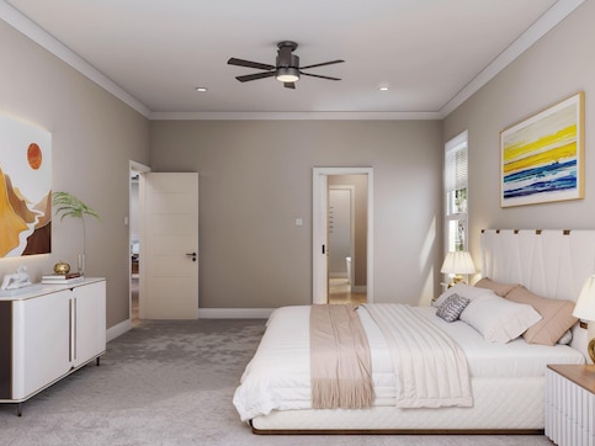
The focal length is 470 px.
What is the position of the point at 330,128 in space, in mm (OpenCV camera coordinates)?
(484, -1357, 6804)

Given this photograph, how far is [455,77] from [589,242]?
2.82m

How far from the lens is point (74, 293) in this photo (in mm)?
3800

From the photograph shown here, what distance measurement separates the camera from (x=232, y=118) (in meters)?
6.81

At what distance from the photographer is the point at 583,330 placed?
2955mm

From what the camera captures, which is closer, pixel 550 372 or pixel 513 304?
pixel 550 372

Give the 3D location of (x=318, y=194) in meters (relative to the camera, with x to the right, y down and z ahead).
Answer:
(0.31, -0.42, 6.79)

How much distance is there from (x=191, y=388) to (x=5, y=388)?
49.6 inches

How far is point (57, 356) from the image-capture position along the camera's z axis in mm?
3541

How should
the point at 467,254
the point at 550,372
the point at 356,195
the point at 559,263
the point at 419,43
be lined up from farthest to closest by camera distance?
the point at 356,195
the point at 467,254
the point at 419,43
the point at 559,263
the point at 550,372

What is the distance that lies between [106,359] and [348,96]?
404 cm

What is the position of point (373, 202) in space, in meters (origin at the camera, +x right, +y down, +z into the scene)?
(1.10, -0.29, 6.77)

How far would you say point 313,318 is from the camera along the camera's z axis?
3.96 meters

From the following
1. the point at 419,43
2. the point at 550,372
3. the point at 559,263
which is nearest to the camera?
the point at 550,372

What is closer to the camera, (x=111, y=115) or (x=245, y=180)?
(x=111, y=115)

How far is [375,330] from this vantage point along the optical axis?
11.4 ft

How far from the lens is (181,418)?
317 centimetres

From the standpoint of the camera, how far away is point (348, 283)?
417 inches

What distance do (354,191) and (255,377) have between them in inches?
283

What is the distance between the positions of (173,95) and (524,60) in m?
3.99

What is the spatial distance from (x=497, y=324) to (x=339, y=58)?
286 cm

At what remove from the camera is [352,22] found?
3.81 meters

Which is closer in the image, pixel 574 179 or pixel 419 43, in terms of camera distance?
pixel 574 179
